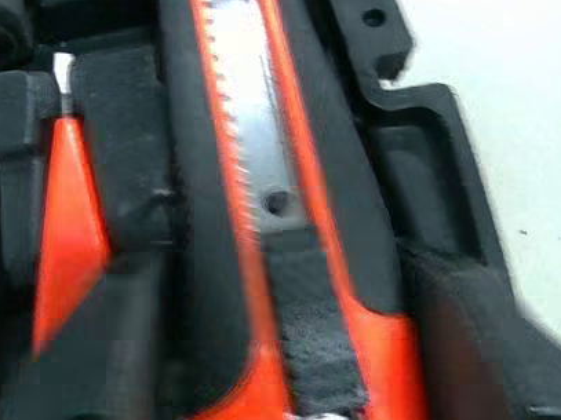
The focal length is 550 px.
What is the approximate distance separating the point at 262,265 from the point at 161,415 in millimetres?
30

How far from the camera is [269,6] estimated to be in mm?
113

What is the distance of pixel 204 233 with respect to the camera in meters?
0.093

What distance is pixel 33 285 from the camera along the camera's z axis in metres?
0.098

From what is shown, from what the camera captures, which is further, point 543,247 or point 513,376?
point 543,247

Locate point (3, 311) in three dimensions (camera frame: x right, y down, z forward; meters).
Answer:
(-0.054, 0.020, 0.100)

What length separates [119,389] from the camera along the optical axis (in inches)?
2.62

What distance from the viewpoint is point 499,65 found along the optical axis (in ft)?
0.426

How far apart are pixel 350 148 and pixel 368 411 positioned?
0.047m

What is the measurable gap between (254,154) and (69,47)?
0.057 m

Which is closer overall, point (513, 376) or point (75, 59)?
point (513, 376)

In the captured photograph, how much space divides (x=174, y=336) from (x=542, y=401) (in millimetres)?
57

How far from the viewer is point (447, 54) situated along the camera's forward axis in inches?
5.12

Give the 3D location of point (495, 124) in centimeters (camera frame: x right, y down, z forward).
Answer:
(4.7, -1.9, 12.4)

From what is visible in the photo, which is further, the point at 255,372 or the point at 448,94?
the point at 448,94

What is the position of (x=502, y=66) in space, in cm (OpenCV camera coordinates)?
(5.1, -3.3, 13.0)

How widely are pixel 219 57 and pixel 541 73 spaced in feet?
0.245

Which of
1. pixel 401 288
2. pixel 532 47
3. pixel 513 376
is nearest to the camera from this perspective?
pixel 513 376

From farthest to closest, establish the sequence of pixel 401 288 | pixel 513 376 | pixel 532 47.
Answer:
pixel 532 47, pixel 401 288, pixel 513 376

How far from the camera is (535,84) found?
0.128 metres

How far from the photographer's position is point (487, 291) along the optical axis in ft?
0.262

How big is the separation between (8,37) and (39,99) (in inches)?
0.83

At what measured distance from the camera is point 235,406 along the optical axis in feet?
0.269
